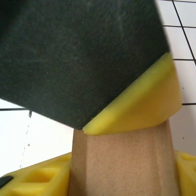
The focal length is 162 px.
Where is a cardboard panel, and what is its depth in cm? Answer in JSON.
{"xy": [121, 163], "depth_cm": 7.0}
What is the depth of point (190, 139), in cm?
25.3
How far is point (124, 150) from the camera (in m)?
0.072
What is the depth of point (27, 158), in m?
0.210
